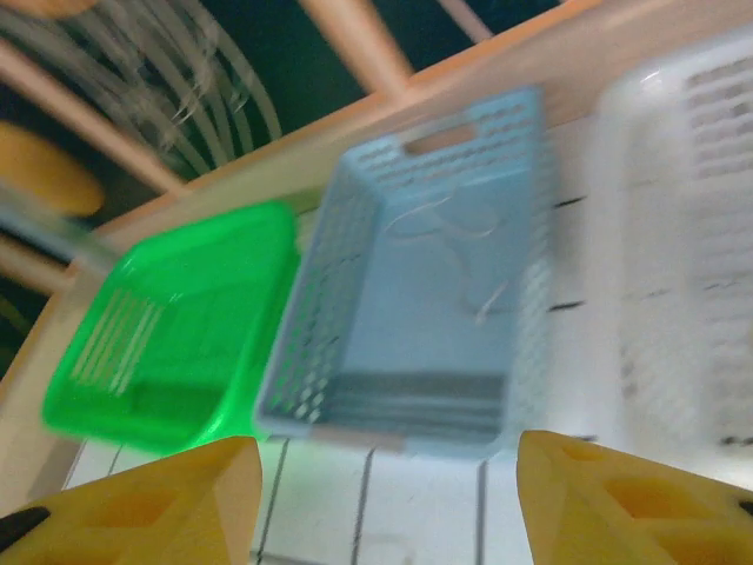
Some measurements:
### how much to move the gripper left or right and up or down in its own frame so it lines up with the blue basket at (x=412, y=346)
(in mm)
Right by 29 mm, down by 158 mm

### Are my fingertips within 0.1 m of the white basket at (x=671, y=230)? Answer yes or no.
No

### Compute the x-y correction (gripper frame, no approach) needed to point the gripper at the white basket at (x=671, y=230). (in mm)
Right by 195 mm, down by 31 mm

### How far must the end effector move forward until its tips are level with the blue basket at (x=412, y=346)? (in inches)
~10.9 in

